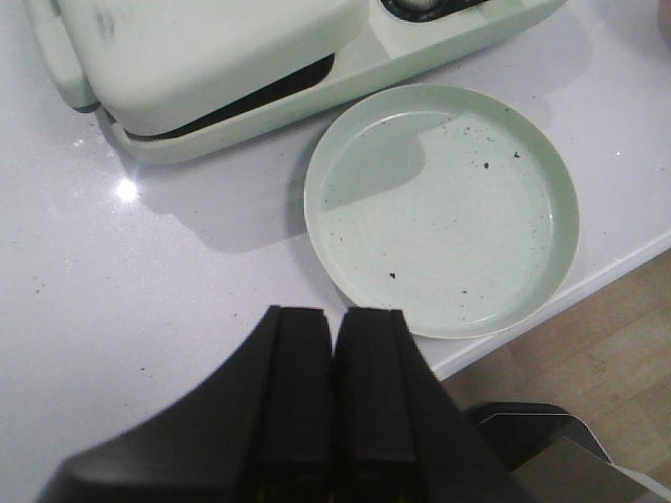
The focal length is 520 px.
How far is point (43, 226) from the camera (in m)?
0.35
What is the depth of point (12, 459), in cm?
30.1
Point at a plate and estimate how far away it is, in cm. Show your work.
Location: (441, 201)
Edge pixels: (316, 147), (567, 272)
Span in the image = √((567 - 316)² + (272 - 147)²) = 280 px
Physical span ≈ 18.7 cm
Depth = focal length × physical span / span in the image = 520 × 18.7 / 280 = 34.7 cm
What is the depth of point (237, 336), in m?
0.33
